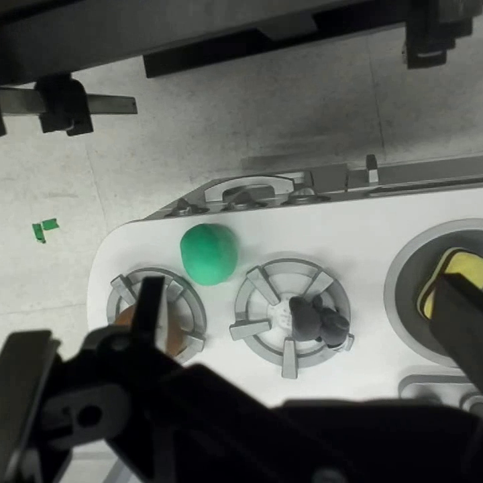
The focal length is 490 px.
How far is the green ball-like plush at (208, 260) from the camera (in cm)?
56.2
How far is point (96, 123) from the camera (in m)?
1.11
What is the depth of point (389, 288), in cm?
54.1
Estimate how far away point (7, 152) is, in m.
1.18
